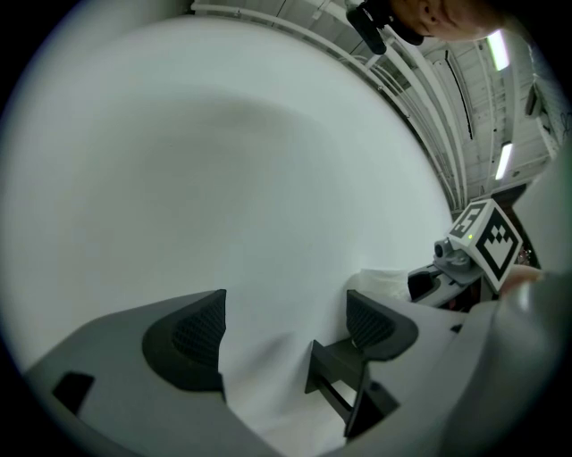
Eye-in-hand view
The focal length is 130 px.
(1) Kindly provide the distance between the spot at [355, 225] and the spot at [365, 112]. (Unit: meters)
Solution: 0.433 meters
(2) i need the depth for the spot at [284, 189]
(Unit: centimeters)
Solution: 15.1 centimeters
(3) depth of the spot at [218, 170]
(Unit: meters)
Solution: 0.123 meters
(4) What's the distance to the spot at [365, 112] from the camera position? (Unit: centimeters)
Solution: 32.8 centimeters
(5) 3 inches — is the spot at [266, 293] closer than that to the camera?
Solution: no
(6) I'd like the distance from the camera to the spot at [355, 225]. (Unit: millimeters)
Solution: 192 millimeters
